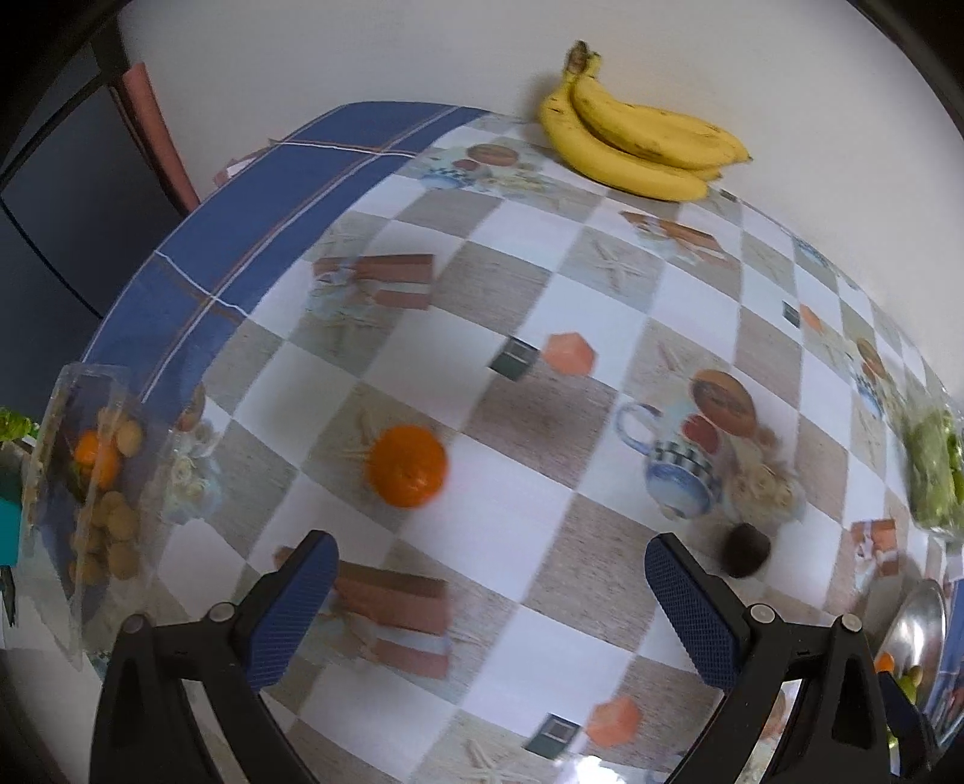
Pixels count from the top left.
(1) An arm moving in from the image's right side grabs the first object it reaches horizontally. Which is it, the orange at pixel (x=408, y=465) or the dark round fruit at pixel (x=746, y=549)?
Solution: The dark round fruit.
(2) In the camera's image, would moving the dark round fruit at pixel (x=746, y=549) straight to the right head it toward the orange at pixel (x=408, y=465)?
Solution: No.
